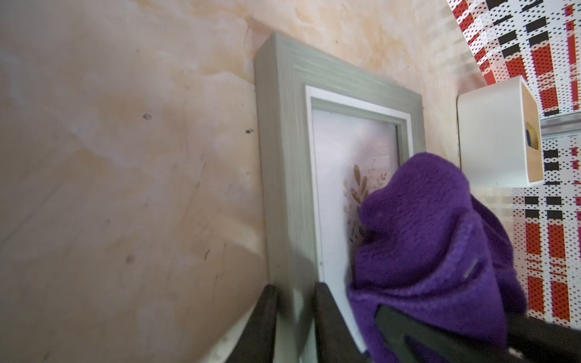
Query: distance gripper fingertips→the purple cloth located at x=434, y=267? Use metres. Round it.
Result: 0.07
